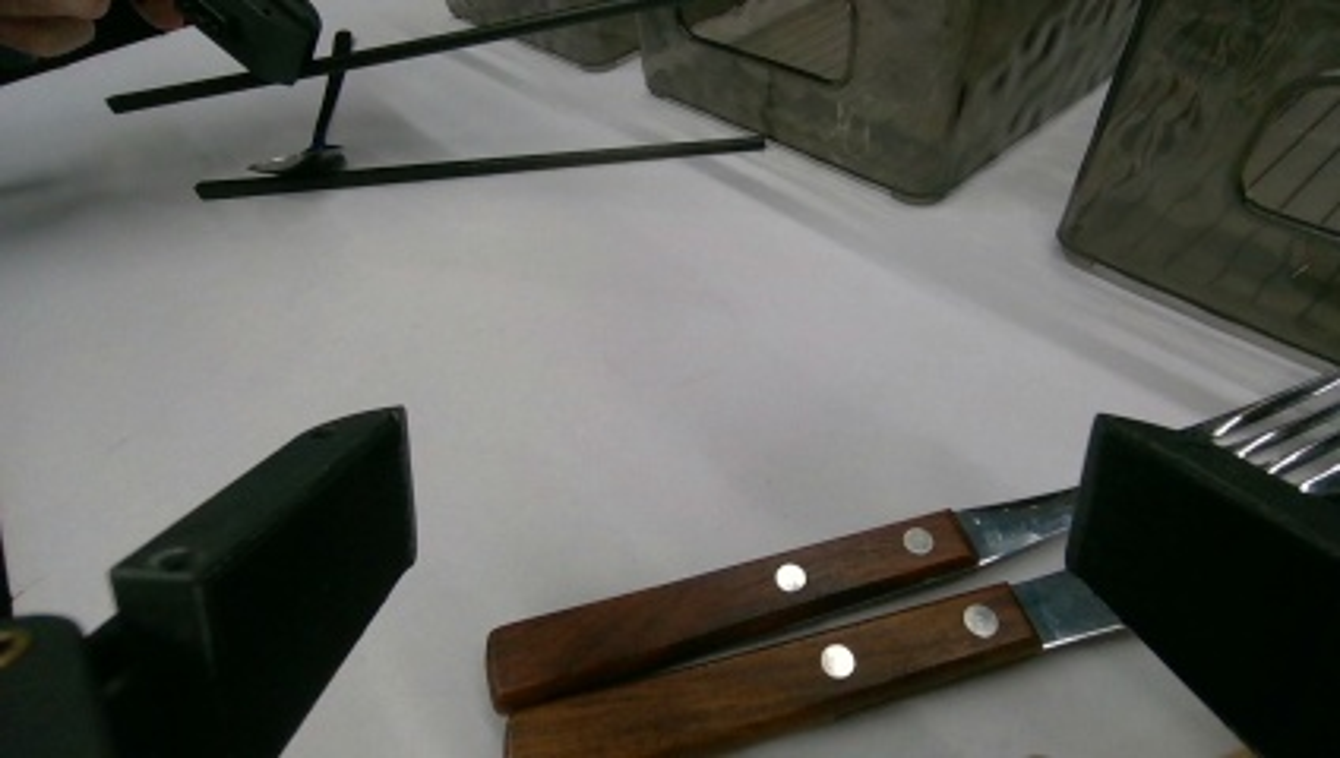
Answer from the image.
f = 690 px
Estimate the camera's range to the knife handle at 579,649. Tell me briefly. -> 13 cm or so.
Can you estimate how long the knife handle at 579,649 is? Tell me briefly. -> Somewhere around 10 cm.
